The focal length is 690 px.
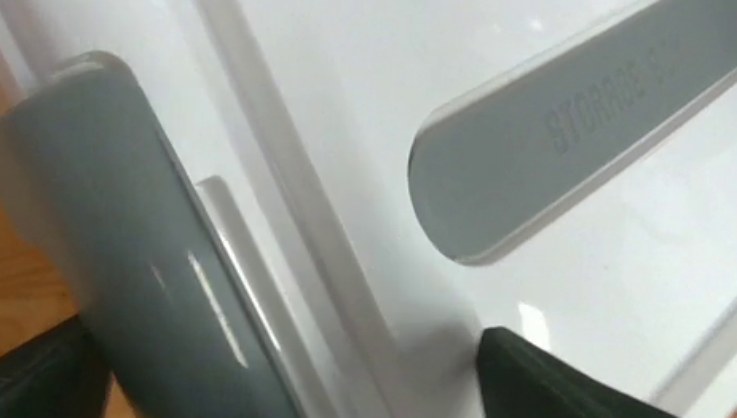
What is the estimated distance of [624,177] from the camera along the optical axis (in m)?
0.190

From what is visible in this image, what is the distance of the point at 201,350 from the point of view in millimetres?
107

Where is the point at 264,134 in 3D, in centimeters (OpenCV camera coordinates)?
(-2.0, -1.4, 12.9)

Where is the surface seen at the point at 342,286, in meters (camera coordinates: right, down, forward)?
(-0.005, 0.015, 0.135)

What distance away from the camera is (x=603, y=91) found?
0.189 m

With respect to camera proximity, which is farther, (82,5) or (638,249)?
(638,249)

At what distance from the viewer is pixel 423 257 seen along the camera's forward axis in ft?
0.471

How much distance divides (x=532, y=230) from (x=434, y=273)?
3.3 centimetres

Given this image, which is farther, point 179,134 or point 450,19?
point 450,19

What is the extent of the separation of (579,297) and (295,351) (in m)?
0.081

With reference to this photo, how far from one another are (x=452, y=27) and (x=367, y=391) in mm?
82

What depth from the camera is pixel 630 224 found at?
0.621 feet

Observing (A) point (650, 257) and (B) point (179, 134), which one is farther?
(A) point (650, 257)

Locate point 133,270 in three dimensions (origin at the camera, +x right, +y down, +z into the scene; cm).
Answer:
(-3.6, 0.9, 10.3)

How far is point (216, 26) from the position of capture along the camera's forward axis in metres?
0.126

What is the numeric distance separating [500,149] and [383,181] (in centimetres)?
3.6

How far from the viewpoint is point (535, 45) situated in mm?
175

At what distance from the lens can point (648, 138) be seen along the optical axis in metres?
0.199

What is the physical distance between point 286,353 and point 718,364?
13.7 centimetres

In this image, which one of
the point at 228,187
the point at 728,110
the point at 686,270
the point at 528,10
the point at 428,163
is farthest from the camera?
the point at 728,110

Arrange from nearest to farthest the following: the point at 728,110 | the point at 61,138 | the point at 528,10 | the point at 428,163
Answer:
the point at 61,138
the point at 428,163
the point at 528,10
the point at 728,110

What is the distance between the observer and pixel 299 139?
13.0cm
